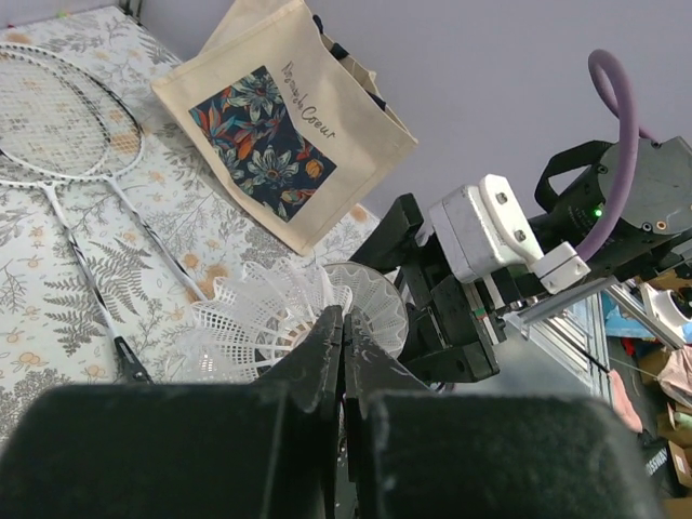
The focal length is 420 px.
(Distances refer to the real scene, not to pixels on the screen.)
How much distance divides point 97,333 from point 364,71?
0.483m

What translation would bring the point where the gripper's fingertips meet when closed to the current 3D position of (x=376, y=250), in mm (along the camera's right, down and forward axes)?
(21, -28, 134)

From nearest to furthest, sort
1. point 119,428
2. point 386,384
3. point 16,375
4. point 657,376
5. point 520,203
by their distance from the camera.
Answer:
point 119,428 < point 386,384 < point 16,375 < point 520,203 < point 657,376

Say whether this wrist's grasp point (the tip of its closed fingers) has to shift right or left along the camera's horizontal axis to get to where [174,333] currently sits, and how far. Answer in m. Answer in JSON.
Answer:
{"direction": "left", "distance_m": 0.206}

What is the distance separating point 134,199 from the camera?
572mm

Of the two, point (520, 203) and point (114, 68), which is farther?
point (520, 203)

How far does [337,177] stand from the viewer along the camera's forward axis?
0.601 m

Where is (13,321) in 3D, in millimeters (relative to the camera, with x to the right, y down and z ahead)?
(-339, 59, 423)

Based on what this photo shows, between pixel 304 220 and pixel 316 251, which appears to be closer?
pixel 304 220

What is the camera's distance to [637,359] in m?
2.923

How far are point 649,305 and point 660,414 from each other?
6.520 feet

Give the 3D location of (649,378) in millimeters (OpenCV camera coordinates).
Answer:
(2058, 788, 2842)

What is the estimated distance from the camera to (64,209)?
1.678 feet

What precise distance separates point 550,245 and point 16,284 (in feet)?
1.678

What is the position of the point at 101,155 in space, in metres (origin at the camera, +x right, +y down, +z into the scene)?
(-0.341, -0.150, 0.578)

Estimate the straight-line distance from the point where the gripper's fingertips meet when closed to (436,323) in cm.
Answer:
14.8

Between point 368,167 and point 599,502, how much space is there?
578 millimetres

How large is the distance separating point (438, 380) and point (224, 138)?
52.9 centimetres

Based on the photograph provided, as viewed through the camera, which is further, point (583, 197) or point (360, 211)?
point (360, 211)

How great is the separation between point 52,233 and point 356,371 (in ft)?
1.751

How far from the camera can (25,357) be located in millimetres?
413

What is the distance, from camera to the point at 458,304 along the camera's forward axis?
245 mm

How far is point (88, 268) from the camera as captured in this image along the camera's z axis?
0.487 metres

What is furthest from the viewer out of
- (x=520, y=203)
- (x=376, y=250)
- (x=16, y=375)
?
(x=520, y=203)

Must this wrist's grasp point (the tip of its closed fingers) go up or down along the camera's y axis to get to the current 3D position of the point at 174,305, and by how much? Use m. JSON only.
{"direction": "down", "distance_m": 0.033}

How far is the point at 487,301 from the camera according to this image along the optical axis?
0.773ft

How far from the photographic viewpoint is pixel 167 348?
491 millimetres
